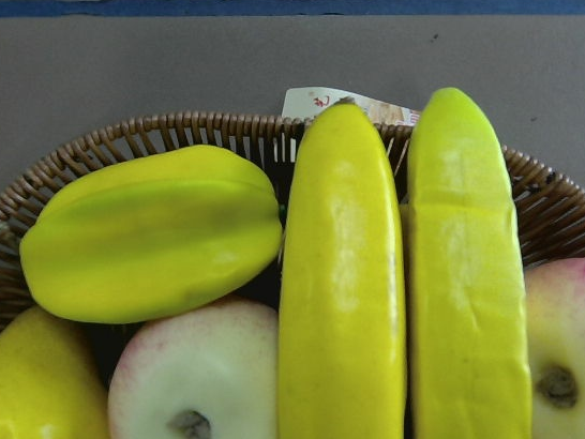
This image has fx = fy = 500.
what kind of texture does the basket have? woven, wicker-like strands
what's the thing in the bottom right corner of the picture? it looks like an apple, pale with a pinkish blush.
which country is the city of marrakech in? marrakech is in morocco.
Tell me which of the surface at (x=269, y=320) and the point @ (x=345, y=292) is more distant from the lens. the surface at (x=269, y=320)
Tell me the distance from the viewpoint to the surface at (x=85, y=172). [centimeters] 20.9 centimeters
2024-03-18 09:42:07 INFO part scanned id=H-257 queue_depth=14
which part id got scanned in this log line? H-257
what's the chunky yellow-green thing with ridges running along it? looks like a star fruit
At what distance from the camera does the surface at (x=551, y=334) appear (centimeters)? 16.0 centimeters
